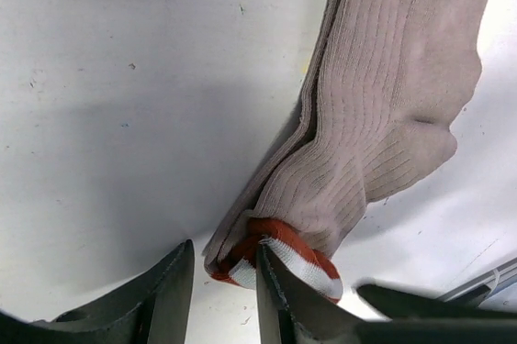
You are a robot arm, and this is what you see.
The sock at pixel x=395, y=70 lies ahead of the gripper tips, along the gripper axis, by 5.3 cm.
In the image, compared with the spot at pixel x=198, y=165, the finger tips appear lower.
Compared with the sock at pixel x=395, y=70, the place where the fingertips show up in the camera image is lower.
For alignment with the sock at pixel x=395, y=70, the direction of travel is right.
